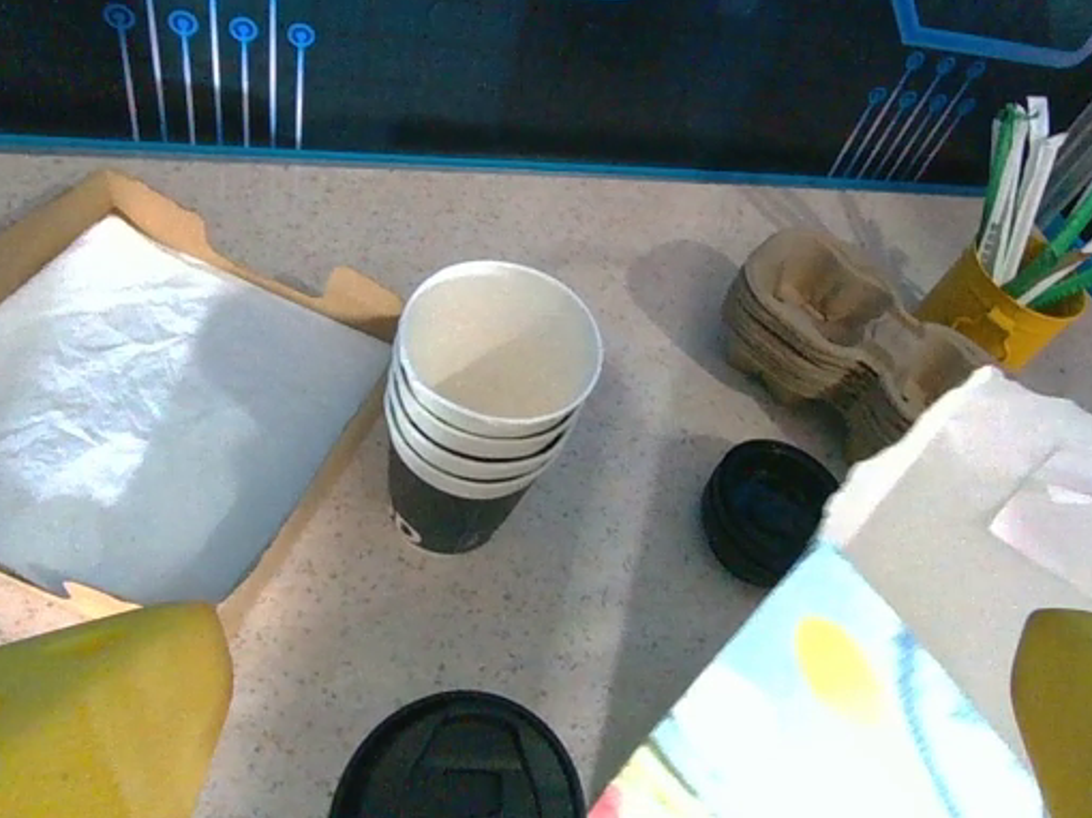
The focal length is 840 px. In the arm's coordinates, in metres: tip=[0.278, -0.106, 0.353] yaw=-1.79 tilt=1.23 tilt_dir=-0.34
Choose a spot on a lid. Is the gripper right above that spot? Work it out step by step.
Lid: pixel (461, 776)
Spot straight below the gripper: below the image
Error right in the image ≈ 0.017 m
Error up in the image ≈ 0.044 m
Image right, in the arm's axes = (cos(yaw), sin(yaw)) = (cos(-1.79), sin(-1.79)) = (-0.217, -0.976)
Image up, in the arm's axes = (-sin(yaw), cos(yaw)) = (0.976, -0.217)
Move = error right * image right + error up * image up = 0.017 * (-0.217, -0.976) + 0.044 * (0.976, -0.217) = (0.039, -0.026) m
Target = tip + move = (0.278, -0.106) + (0.039, -0.026) = (0.317, -0.132) m
Distance to move = sqrt(0.039^2 + (-0.026)^2) = 0.047 m
Lined up (within 0.02 m)? 0.047 >= 0.02, so no
